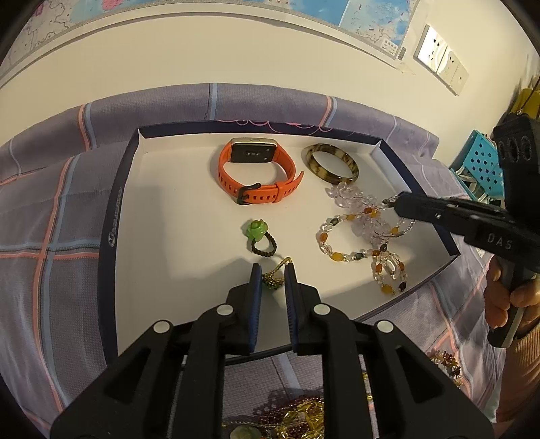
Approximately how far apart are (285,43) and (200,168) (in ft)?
0.633

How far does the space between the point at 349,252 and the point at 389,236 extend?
5.3cm

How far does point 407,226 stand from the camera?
186 millimetres

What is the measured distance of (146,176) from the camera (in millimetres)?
151

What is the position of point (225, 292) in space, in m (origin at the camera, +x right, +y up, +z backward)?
(-0.028, -0.045, -0.118)

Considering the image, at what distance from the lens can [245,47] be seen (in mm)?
184

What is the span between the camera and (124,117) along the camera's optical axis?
0.174m

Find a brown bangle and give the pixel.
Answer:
(330, 163)

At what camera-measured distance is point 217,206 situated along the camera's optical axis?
0.152m

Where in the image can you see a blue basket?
(479, 165)

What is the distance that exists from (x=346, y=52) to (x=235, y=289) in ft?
1.055

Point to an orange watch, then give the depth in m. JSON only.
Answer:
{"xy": [258, 176], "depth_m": 0.180}

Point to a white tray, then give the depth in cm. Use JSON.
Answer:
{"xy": [176, 209], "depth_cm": 14.1}

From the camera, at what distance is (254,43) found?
182 mm

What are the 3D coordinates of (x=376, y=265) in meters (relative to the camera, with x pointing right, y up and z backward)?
(0.088, -0.040, -0.155)

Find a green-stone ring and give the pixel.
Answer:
[259,236]

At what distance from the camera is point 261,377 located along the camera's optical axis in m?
0.093

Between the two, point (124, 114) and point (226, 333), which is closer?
point (226, 333)

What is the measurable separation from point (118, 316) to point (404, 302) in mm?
205

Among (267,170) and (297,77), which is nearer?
(267,170)

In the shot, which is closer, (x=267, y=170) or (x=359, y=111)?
(x=267, y=170)

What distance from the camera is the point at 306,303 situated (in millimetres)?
85
